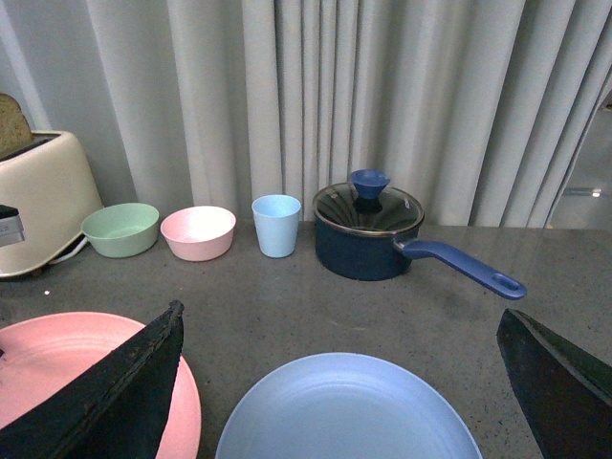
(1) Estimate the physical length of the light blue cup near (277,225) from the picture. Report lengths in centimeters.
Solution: 11 centimeters
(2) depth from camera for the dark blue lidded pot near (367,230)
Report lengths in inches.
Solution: 20 inches
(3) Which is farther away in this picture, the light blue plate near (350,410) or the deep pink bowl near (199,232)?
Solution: the deep pink bowl
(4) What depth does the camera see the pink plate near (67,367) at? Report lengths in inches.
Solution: 16 inches
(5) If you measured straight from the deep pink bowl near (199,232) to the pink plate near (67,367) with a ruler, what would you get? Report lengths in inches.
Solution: 12 inches
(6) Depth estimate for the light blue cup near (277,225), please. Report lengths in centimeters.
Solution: 57 centimeters
